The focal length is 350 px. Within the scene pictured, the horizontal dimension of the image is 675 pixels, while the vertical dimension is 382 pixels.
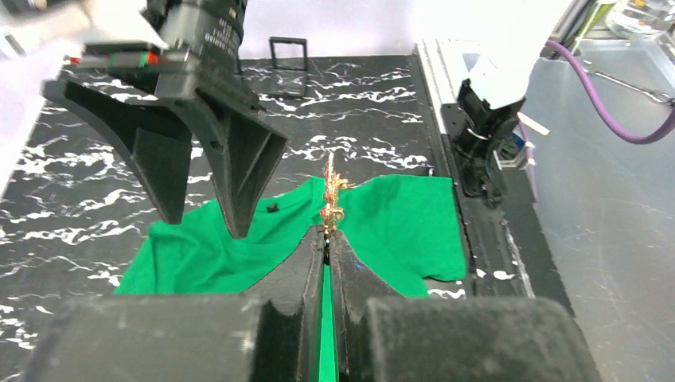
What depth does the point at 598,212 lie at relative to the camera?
54.9 centimetres

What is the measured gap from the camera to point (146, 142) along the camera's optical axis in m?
0.237

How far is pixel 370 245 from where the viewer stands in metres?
0.507

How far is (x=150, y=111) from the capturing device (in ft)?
0.786

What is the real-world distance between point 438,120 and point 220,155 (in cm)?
52.7

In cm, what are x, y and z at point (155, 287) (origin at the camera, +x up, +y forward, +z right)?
(-12.8, 46.9, -24.1)

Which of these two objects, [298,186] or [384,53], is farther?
[384,53]

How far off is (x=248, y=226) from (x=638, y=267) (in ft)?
1.910

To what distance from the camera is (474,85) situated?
0.482 m

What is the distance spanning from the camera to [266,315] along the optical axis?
38 millimetres

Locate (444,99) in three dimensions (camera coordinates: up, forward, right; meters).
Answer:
(0.184, 0.668, 0.221)

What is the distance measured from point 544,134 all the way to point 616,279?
0.268 metres

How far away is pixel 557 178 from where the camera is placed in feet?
1.902

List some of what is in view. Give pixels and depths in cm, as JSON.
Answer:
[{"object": "brooch", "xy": [330, 195], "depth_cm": 14.3}]

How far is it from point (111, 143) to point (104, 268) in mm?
343

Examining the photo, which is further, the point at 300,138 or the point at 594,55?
the point at 594,55

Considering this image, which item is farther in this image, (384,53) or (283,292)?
(384,53)

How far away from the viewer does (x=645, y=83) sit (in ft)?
2.293
